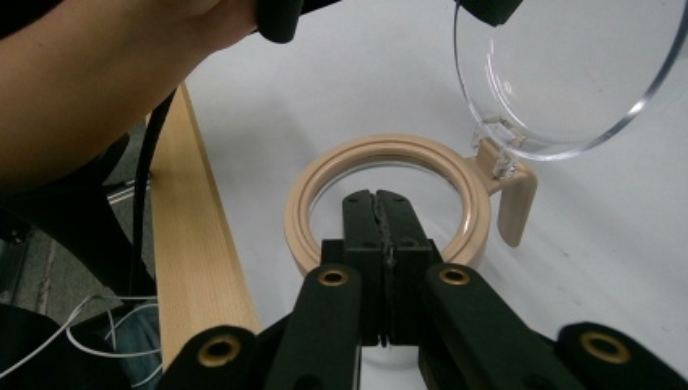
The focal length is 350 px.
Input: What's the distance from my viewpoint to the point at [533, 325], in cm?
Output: Approximately 18.4cm.
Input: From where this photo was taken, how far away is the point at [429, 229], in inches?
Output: The camera is 9.1in from the point at [429, 229].
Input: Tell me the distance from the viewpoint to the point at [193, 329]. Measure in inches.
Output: It's about 9.3in away.
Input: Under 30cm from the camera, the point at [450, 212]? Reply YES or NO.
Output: YES
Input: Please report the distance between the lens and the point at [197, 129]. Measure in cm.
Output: It's 34.8cm away.
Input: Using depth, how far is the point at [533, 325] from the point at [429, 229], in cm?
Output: I'd say 7.9cm.
